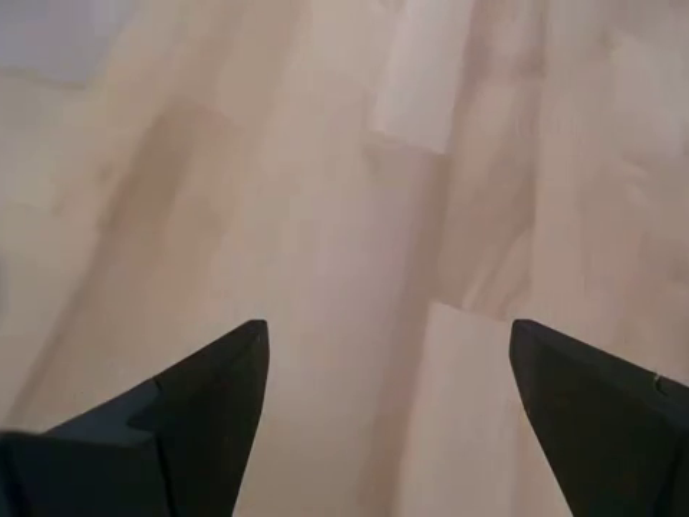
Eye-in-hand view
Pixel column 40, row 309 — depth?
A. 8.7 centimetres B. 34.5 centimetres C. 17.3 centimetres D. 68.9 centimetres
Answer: C
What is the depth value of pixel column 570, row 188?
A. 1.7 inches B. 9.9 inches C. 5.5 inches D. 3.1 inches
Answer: B
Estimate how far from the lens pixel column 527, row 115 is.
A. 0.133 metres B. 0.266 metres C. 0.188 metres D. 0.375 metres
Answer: B
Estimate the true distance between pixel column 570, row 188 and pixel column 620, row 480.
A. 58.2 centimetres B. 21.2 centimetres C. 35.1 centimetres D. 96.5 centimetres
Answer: B
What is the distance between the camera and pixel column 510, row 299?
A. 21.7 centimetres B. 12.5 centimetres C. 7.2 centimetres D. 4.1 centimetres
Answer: A
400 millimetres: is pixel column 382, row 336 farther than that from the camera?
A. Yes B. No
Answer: B
